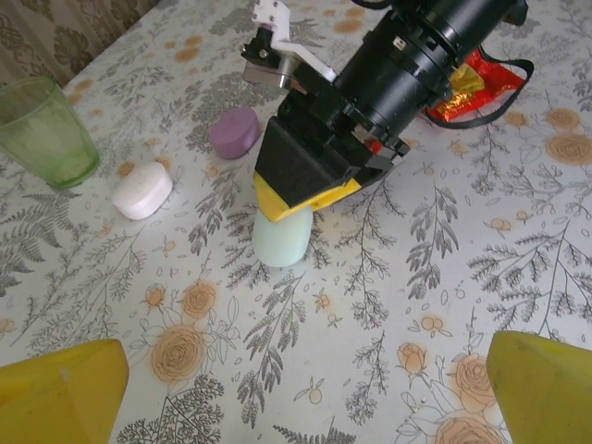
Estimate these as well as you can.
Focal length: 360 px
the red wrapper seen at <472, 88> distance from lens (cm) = 35
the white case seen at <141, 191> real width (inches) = 2
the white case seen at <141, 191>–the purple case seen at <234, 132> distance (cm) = 10
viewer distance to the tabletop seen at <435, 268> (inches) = 10
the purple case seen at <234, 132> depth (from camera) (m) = 0.36
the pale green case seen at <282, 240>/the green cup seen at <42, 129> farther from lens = green cup
